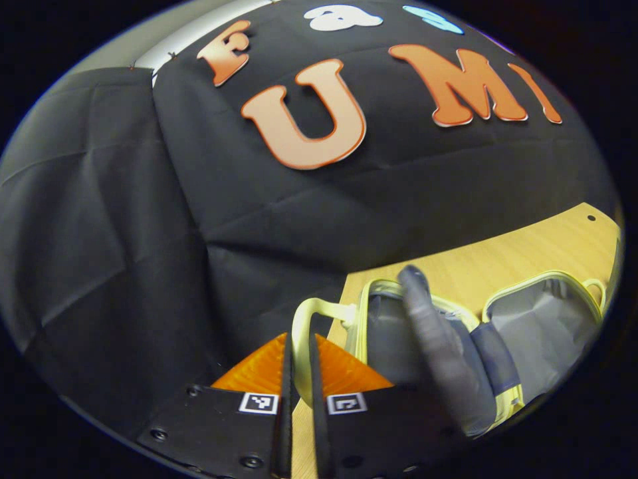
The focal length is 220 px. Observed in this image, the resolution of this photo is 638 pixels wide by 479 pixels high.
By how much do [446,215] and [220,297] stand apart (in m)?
0.752

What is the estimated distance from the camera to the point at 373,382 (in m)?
0.080

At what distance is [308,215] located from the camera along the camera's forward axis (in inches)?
23.94

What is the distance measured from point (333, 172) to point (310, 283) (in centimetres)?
40.9

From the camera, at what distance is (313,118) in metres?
0.468

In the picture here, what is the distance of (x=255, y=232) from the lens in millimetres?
659

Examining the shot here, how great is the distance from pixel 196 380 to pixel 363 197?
76.1cm

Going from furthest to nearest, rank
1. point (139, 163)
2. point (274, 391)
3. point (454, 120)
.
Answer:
point (139, 163)
point (454, 120)
point (274, 391)

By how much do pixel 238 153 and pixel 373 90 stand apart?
0.432 m

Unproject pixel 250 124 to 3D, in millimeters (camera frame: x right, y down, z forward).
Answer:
(-188, -380, 507)

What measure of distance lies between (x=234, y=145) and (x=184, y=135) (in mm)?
240

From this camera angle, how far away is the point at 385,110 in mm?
421

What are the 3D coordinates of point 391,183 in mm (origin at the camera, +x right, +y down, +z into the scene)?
(194, -166, 522)

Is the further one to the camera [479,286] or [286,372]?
[479,286]

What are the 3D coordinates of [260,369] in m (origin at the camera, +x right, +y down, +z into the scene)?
(-0.029, 0.078, 0.089)

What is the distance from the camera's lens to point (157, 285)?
0.440 meters

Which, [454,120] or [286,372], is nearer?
[286,372]

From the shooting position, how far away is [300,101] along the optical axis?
450 mm

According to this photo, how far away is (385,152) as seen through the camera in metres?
0.481

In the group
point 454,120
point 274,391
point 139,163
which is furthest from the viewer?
point 139,163

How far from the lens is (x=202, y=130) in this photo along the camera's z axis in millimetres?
538

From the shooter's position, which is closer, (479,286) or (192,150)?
(479,286)

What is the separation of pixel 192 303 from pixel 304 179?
523mm
